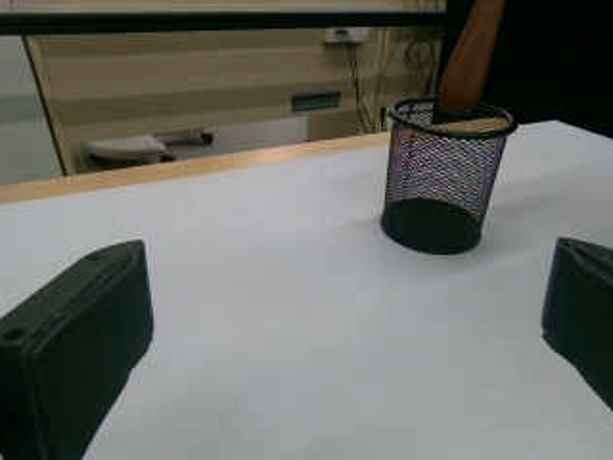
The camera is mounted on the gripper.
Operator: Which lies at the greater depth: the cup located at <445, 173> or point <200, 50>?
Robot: Point <200, 50>.
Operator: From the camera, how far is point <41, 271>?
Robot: Approximately 287 mm.
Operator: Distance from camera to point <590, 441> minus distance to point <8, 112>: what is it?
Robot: Approximately -952 mm.
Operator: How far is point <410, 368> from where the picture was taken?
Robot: Approximately 226 mm.
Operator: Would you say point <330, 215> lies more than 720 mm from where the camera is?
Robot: Nope.
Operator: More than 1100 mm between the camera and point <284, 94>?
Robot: Yep.
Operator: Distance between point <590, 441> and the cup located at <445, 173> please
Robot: Approximately 171 mm.
